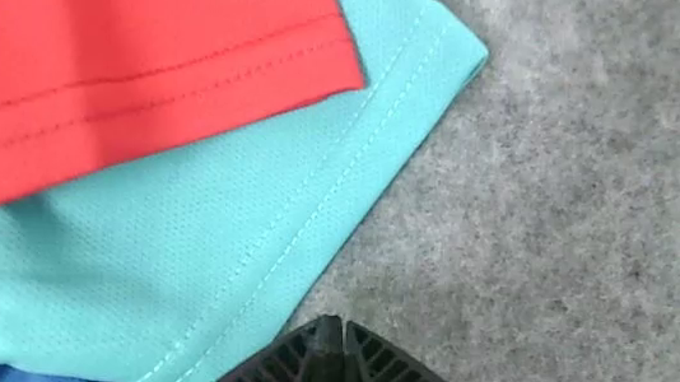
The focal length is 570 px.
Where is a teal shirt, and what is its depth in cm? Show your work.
Pixel: (191, 266)
Edge pixels: (9, 365), (449, 12)
Span in pixels = √((449 - 9)² + (365 - 12)²) = 564 px
Real span ≈ 12.8 cm
Depth = focal length · real span / span in pixels = 570 · 12.8 / 564 = 12.9 cm
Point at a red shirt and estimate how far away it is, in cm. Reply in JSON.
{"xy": [139, 37], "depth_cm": 13.7}
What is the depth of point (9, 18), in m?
0.133
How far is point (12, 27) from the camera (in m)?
0.133
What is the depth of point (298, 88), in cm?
13.6
